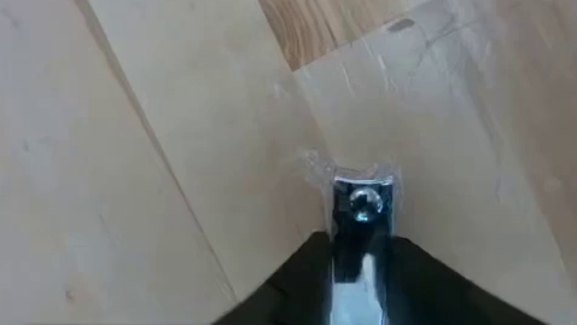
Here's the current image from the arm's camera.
range to the slim silvery clipper-like toiletry at pixel 359,209 (centimetres)	10
point 58,13 range from camera (centimetres)	11
point 123,245 z distance from camera (centimetres)	11
